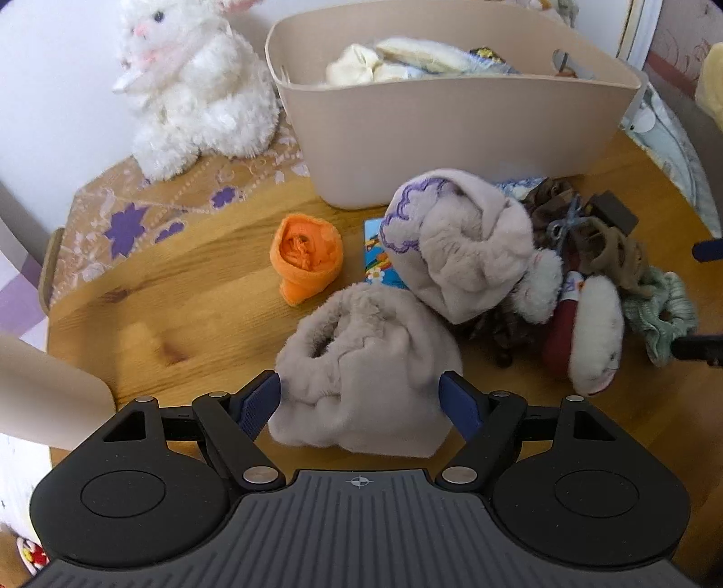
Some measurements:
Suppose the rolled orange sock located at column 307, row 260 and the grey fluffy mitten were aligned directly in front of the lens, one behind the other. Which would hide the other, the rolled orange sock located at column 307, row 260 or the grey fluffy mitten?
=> the grey fluffy mitten
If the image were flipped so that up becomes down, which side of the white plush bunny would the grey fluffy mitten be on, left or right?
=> right
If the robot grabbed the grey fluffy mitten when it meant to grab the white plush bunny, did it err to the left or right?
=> right
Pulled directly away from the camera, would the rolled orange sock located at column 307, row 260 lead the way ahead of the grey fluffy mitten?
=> yes
